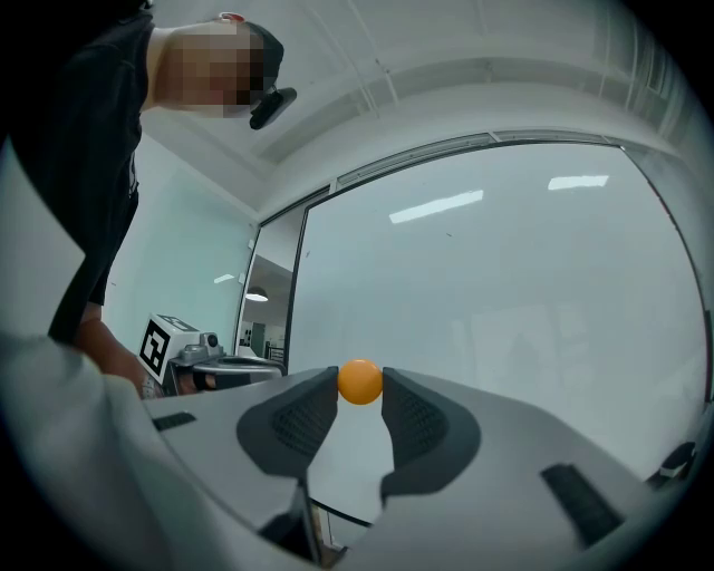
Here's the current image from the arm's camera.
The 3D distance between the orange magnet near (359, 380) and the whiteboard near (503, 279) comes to 12 inches.
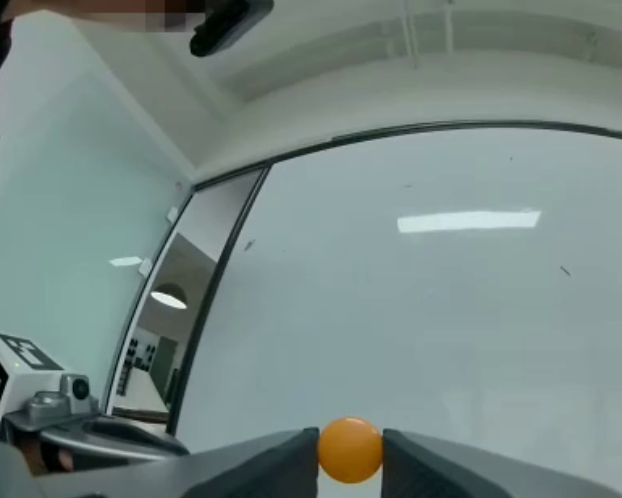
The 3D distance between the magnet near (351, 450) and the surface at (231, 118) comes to 100 inches.
